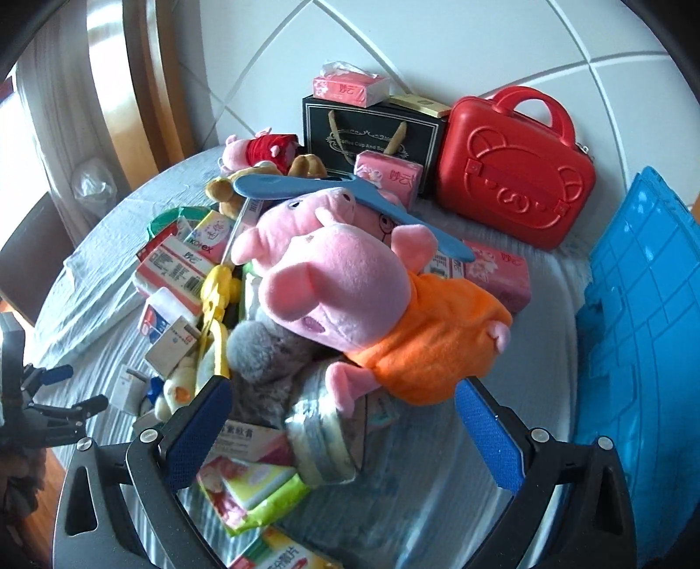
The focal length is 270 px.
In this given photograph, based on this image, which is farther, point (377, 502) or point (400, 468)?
point (400, 468)

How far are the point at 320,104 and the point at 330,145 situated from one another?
0.093 m

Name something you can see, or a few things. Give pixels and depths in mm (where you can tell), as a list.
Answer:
- black gift bag [372,131]: 439 mm
- orange dress [437,343]: 177 mm
- blue hanger [370,193]
- red bear case [514,169]: 346 mm
- blue crate [639,315]

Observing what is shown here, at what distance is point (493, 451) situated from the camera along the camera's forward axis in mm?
71

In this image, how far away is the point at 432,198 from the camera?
1.644 ft

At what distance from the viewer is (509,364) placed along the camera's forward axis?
316 mm

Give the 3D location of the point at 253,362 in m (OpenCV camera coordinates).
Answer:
(-0.068, 0.047, 0.190)

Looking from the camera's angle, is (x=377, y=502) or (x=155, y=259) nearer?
(x=377, y=502)

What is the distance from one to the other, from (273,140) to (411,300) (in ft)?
1.644

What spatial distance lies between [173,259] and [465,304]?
34.6 cm

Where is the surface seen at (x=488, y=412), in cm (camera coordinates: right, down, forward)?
(5.0, 3.9, 7.9)

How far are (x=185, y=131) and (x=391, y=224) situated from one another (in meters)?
0.780

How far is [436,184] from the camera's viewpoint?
456mm

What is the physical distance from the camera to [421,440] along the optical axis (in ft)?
0.868

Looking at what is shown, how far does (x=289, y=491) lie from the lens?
20.0 cm

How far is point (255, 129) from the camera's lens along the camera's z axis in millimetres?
654

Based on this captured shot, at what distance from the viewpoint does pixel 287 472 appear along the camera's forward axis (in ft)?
0.676
